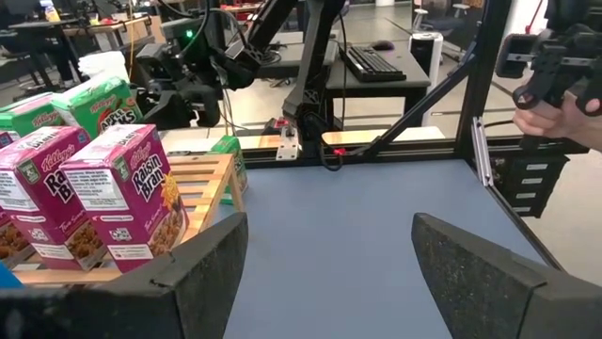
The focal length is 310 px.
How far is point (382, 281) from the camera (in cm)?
45.8
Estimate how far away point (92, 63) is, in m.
3.433
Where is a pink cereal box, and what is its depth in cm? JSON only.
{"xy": [42, 207], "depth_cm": 24.6}
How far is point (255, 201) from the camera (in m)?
0.641
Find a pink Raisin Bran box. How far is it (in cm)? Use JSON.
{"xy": [118, 172], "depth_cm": 22.4}
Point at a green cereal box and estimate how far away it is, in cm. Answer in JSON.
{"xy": [95, 106], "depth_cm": 35.3}
